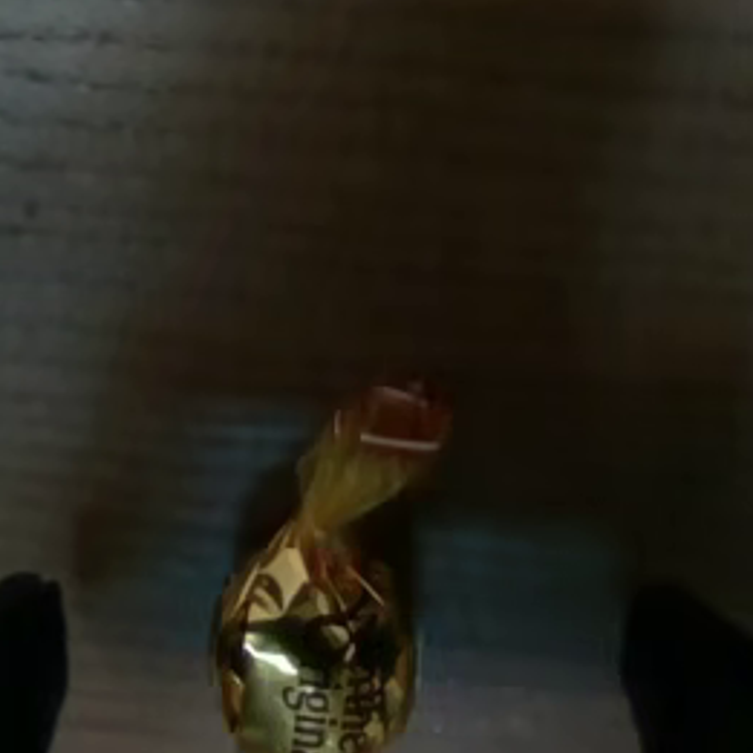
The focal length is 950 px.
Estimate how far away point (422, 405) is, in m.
0.088
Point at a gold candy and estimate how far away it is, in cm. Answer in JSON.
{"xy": [313, 641], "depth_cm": 8.5}
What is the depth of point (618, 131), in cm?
8.4
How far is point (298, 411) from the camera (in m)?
0.094
